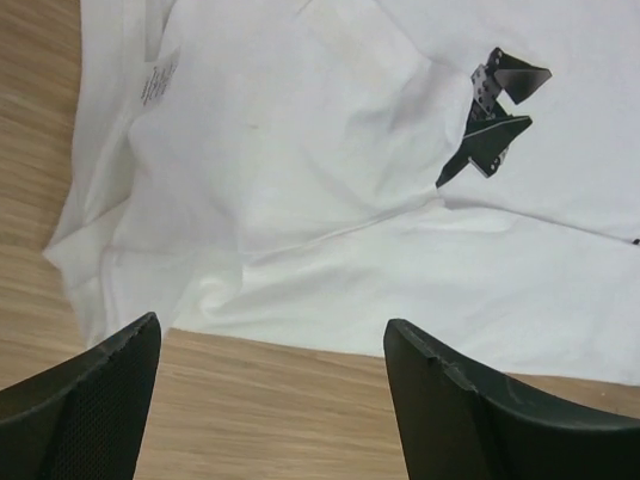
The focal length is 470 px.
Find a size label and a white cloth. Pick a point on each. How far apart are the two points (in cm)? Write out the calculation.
Size label: at (161, 69), depth ≈ 22.3 cm
White cloth: at (263, 203), depth ≈ 26.5 cm
Difference in the image plane ≈ 7.5 cm
Depth difference = 26.5 − 22.3 = 4.2 cm
Total distance = √(difference in the image plane² + depth difference²) = √(7.5² + 4.2²) = 8.6 cm
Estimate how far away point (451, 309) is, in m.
0.348
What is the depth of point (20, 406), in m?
0.076
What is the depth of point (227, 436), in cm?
31.3
